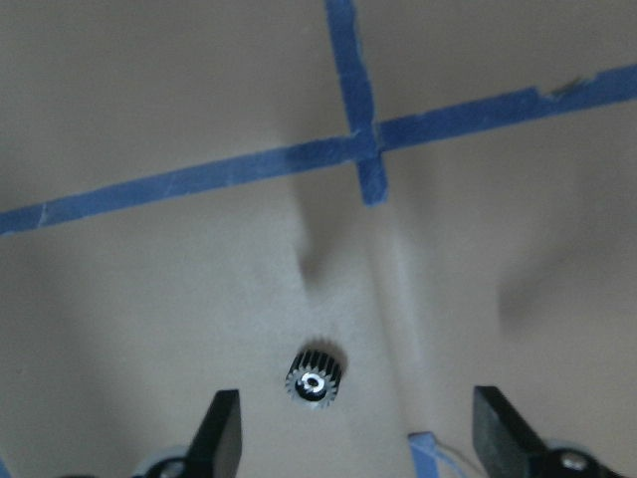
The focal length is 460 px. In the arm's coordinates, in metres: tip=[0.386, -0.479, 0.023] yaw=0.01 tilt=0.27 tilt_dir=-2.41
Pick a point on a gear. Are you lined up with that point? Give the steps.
Gear: pixel (316, 376)
Going straight down, the gripper lands at: (364, 358)
Offset right in the image ≈ -0.019 m
Offset up in the image ≈ -0.006 m
Image right, in the arm's axes = (cos(yaw), sin(yaw)) = (cos(0.01), sin(0.01)) = (1.000, 0.010)
Image up, in the arm's axes = (-sin(yaw), cos(yaw)) = (-0.010, 1.000)
Move = offset right × image right + offset up × image up = -0.019 × (1.000, 0.010) + (-0.006) × (-0.010, 1.000) = (-0.019, -0.006) m
New position = tip + move = (0.386, -0.479) + (-0.019, -0.006) = (0.367, -0.485) m
Distance to move = √((-0.019)² + (-0.006)²) = 0.01992 m
Lined up (within 0.02 m)? 0.01992 < 0.02, so yes
